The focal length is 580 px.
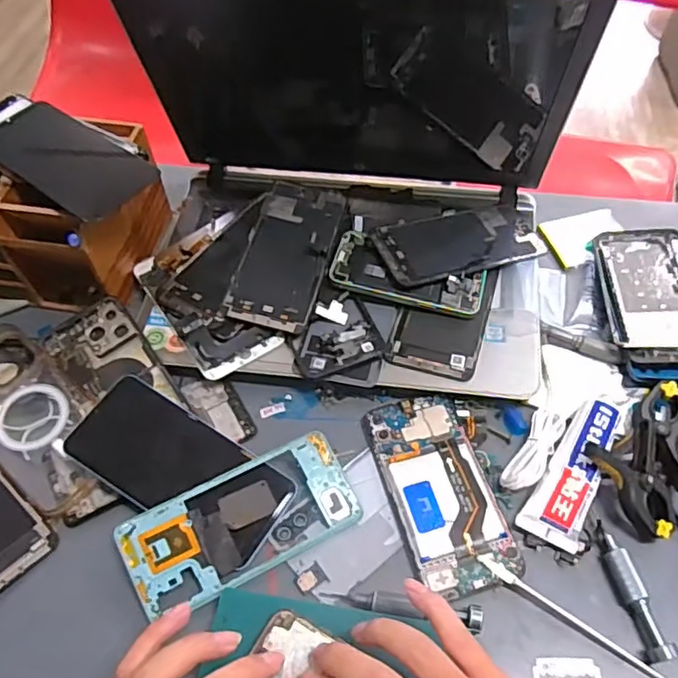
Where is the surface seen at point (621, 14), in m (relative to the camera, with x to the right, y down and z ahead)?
(1.011, -1.133, 2.210)

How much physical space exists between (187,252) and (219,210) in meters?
0.068

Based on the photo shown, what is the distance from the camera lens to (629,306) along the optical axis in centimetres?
50.3

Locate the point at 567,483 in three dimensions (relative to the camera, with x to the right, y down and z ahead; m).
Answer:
(0.164, 0.106, 0.404)

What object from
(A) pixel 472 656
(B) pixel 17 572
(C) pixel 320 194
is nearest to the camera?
(A) pixel 472 656

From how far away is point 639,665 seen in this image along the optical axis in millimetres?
349

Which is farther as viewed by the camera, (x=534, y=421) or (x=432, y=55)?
(x=432, y=55)

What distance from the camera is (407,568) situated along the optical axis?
0.390m

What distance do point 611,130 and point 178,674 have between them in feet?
6.833

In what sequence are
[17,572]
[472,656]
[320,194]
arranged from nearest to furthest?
1. [472,656]
2. [17,572]
3. [320,194]

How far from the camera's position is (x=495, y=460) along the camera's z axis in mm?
440

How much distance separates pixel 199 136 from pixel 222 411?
30.3cm

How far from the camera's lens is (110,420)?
0.437 meters

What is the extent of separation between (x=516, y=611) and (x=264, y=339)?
0.284m

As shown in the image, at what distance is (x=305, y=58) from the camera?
1.987 ft

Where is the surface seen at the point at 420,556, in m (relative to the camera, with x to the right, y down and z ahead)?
(0.056, 0.153, 0.388)

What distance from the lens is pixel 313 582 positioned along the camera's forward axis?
15.28 inches

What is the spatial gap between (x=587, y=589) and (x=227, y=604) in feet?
0.811

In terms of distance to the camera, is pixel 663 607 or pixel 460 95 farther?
pixel 460 95

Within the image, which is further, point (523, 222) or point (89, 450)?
point (523, 222)

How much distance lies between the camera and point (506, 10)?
23.96 inches

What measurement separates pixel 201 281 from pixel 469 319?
23.4 cm

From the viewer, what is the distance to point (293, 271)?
1.690ft
